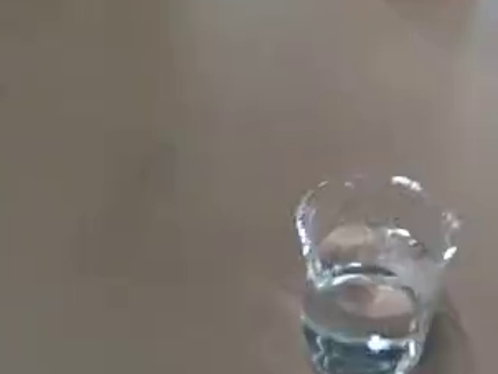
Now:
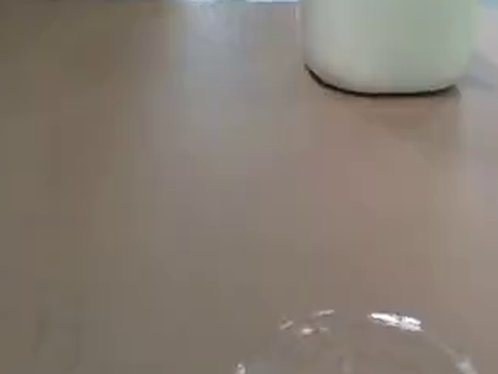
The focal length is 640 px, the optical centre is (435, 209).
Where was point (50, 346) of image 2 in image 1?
[149, 179]
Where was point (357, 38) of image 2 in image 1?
out of view
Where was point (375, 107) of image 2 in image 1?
out of view
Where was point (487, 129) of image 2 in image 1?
out of view
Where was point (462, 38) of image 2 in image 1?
out of view
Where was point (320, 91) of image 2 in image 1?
out of view
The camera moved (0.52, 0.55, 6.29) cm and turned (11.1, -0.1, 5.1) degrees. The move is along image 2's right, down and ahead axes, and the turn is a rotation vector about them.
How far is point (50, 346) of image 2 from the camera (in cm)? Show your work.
Match in image 1: (149, 179)
Lens distortion: small
With the camera's turn undone = (149, 179) rotated by (-11.1, 0.1, -5.1) degrees = (150, 330)
Disparity in x = 150 − 50 = 100 px
Pixels from centre = 150 − 435 = -285 px
Depth = (focal length × move right − pixels from centre × move ahead) ÷ disparity = (640 × 0.52 − (-285) × 6.29) ÷ 100 = (332.8 − (-1792.65)) ÷ 100 = 2125.45 ÷ 100 = 21.3 cm
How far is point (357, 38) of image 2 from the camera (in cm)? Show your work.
Match in image 1: out of view, so can't triangulate
Depth by eye ≈ 42.9 cm
